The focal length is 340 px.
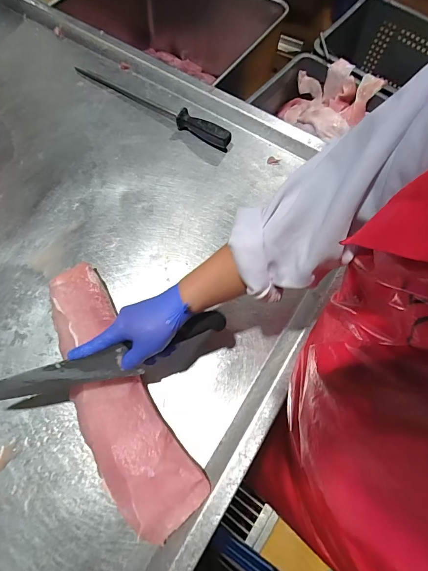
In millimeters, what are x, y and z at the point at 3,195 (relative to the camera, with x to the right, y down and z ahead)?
(-415, -178, 639)

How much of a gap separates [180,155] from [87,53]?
1.169 feet

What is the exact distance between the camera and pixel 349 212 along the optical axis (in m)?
0.335

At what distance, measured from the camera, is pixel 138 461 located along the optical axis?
0.468 meters

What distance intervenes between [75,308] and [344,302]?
397 mm

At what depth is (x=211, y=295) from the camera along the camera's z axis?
41.3 cm

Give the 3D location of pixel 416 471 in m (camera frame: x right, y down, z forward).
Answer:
(0.136, 0.125, 0.243)

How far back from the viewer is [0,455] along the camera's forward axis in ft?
1.675

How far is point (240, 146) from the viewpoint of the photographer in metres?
0.696

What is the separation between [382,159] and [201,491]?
458mm

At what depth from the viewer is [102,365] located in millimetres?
460

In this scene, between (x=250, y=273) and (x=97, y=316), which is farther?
(x=97, y=316)

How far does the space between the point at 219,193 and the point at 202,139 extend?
0.126m

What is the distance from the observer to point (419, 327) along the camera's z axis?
0.801ft

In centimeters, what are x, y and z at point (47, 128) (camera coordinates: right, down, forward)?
(-35.8, -33.7, 69.2)

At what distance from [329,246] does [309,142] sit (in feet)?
1.410

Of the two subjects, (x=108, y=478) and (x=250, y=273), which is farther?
(x=108, y=478)

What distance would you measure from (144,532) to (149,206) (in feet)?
1.679

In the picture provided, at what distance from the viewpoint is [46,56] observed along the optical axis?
744 mm

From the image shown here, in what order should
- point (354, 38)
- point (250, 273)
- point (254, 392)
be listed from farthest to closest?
point (354, 38) → point (254, 392) → point (250, 273)

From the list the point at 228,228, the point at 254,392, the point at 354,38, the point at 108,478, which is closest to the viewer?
the point at 108,478

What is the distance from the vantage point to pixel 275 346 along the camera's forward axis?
0.572m

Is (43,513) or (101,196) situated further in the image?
(101,196)
